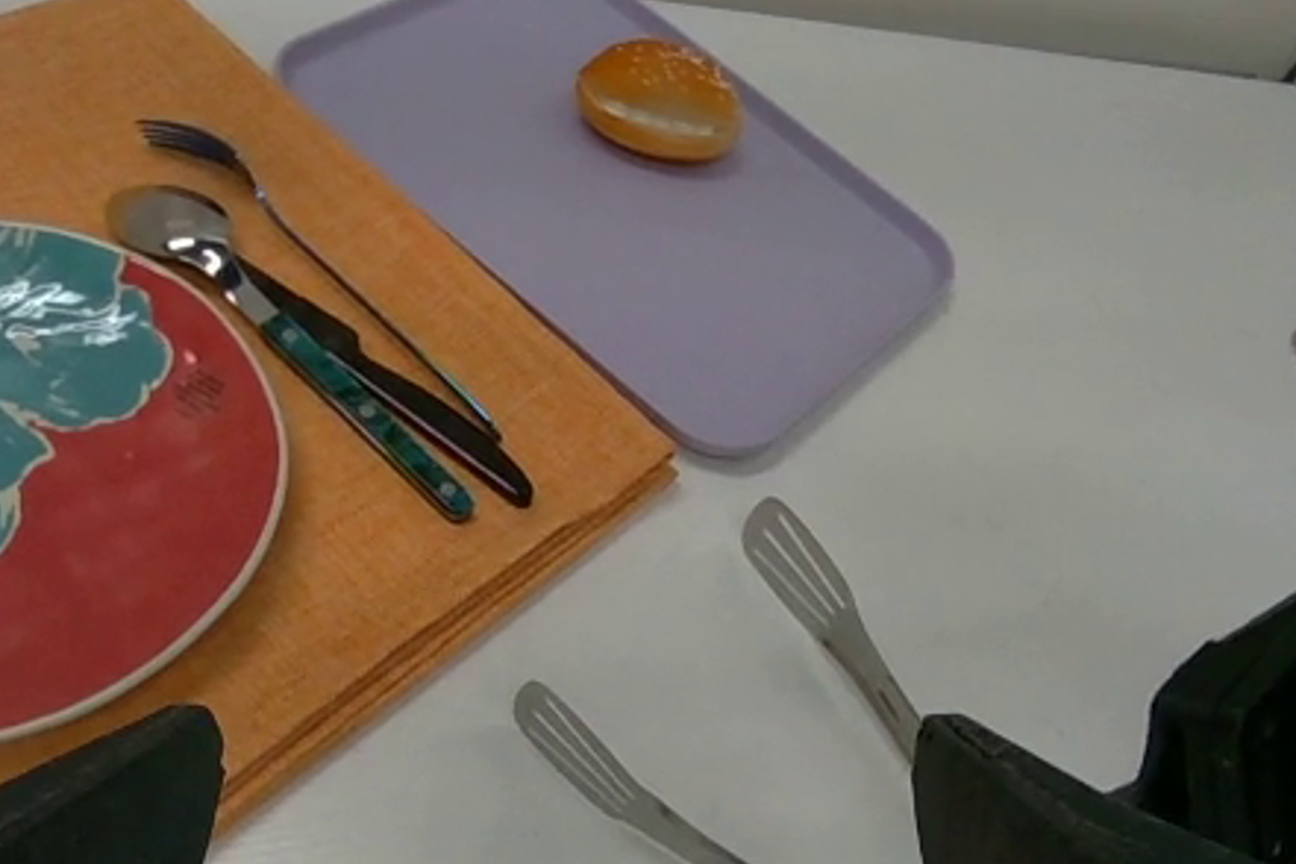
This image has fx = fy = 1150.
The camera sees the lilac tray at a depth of 550 millimeters.
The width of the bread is 81 millimeters.
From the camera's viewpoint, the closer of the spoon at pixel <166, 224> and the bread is the spoon.
